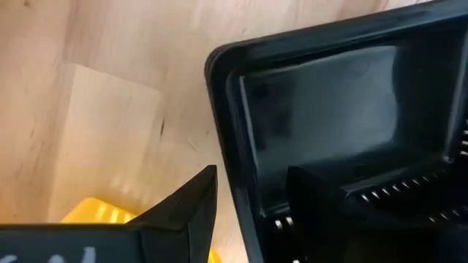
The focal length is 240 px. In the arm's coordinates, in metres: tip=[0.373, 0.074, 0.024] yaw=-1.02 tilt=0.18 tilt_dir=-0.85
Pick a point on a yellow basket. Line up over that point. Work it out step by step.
Yellow basket: pixel (93, 211)
Going straight down, the gripper lands at: (244, 152)
Gap right in the picture: about -0.081 m
Gap up in the picture: about -0.024 m
Picture right, in the arm's axes = (cos(yaw), sin(yaw)) = (cos(-1.02), sin(-1.02)) = (0.523, -0.852)
Picture up, in the arm's axes = (-sin(yaw), cos(yaw)) = (0.852, 0.523)
Move = gap right * picture right + gap up * picture up = -0.081 * (0.523, -0.852) + (-0.024) * (0.852, 0.523) = (-0.063, 0.056) m
Goal = tip + move = (0.373, 0.074) + (-0.063, 0.056) = (0.310, 0.130) m
Distance to move = sqrt((-0.063)^2 + 0.056^2) = 0.084 m
Already lined up (within 0.02 m)? 0.084 >= 0.02, so no
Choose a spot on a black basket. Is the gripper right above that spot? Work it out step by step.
Black basket: pixel (338, 94)
Going straight down, the gripper lands at: (244, 152)
Gap right in the picture: about 0.054 m
Gap up in the picture: about 0.030 m
Picture right, in the arm's axes = (cos(yaw), sin(yaw)) = (cos(-1.02), sin(-1.02)) = (0.523, -0.852)
Picture up, in the arm's axes = (-sin(yaw), cos(yaw)) = (0.852, 0.523)
Move = gap right * picture right + gap up * picture up = 0.054 * (0.523, -0.852) + 0.030 * (0.852, 0.523) = (0.054, -0.030) m
Goal = tip + move = (0.373, 0.074) + (0.054, -0.030) = (0.427, 0.044) m
Distance to move = sqrt(0.054^2 + (-0.030)^2) = 0.062 m
Lined up (within 0.02 m)? 0.062 >= 0.02, so no
